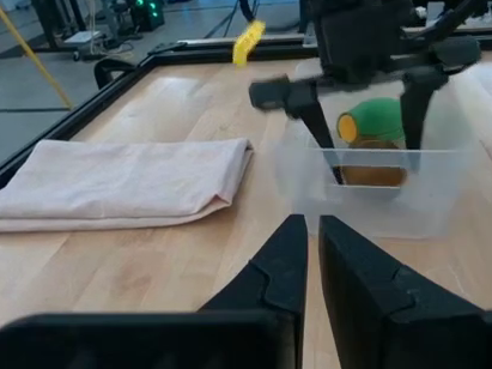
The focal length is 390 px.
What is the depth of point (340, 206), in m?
0.28
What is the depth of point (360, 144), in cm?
34.3
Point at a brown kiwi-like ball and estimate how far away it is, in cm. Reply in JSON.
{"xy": [372, 176], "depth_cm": 26.6}
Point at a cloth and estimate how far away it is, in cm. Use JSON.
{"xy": [85, 186], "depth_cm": 36.4}
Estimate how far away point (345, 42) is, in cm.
27.1
